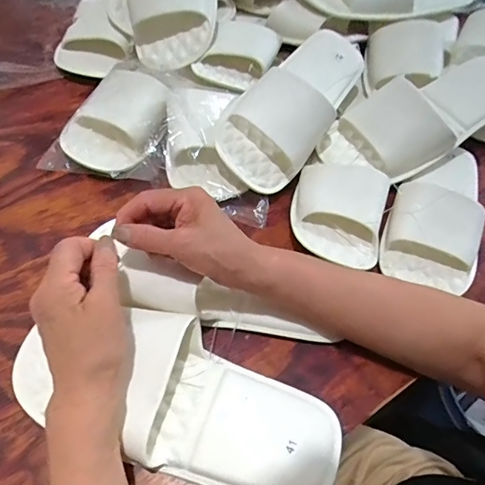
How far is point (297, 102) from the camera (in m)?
0.45
